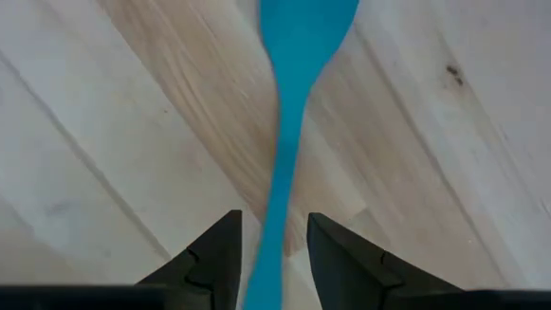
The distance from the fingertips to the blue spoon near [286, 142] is 37 mm.
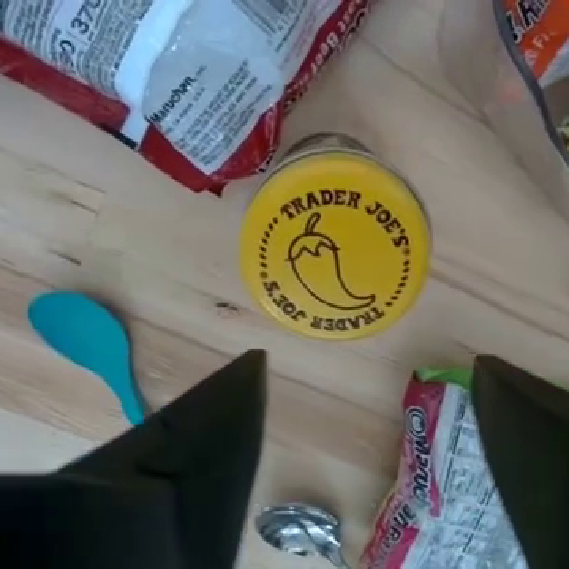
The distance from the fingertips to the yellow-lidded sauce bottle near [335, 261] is 31 mm.
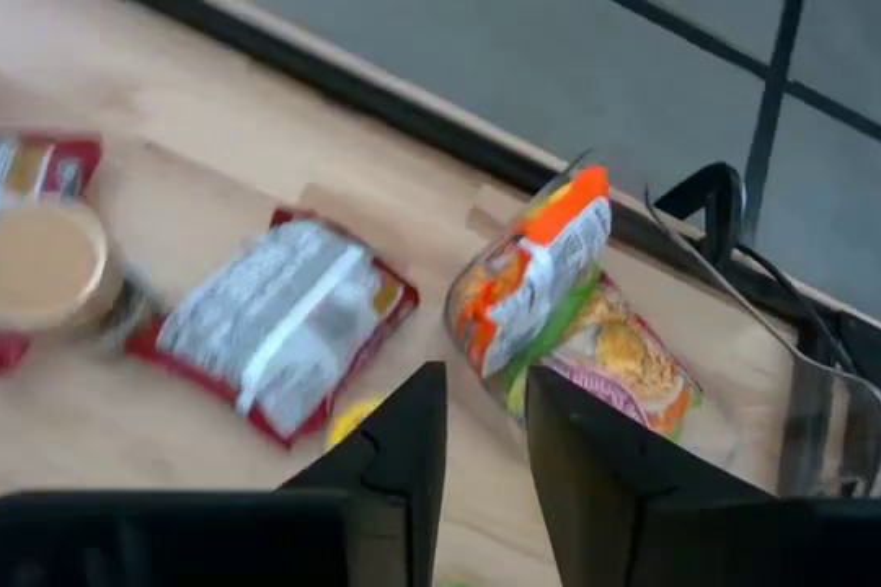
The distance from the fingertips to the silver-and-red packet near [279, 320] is 215 mm.
